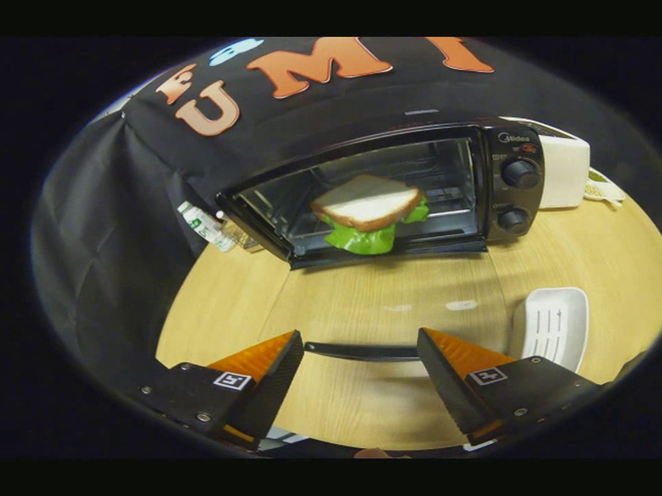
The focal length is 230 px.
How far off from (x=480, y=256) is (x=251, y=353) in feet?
0.94

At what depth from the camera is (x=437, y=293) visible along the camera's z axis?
256 millimetres

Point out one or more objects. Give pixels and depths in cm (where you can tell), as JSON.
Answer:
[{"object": "sandwich", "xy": [369, 211], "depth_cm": 24.6}, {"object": "white tray", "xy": [552, 324]}, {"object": "wooden table", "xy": [358, 288], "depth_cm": 32.2}, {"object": "open toaster oven", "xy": [512, 197], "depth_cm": 16.1}]

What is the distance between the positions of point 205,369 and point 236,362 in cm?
2.2

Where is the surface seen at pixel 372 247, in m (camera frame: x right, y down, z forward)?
(0.043, -0.001, 0.234)

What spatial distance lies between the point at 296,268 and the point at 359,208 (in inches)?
7.32

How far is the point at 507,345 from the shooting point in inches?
6.67

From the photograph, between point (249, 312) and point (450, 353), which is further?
point (249, 312)

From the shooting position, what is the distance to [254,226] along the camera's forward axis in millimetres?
333

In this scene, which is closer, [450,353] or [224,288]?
[450,353]

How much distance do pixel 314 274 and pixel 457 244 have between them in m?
0.24

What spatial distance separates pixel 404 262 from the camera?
0.31 m

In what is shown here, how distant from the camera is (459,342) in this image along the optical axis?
0.10 metres

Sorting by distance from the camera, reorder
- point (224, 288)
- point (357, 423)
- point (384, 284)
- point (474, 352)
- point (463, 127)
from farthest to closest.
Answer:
point (224, 288) > point (384, 284) > point (357, 423) > point (463, 127) > point (474, 352)

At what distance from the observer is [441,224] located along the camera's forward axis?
10.78 inches

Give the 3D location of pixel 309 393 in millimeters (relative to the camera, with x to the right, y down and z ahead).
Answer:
(-37, 231, 254)

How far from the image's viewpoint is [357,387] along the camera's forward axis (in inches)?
9.09

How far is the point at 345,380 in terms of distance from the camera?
0.800ft
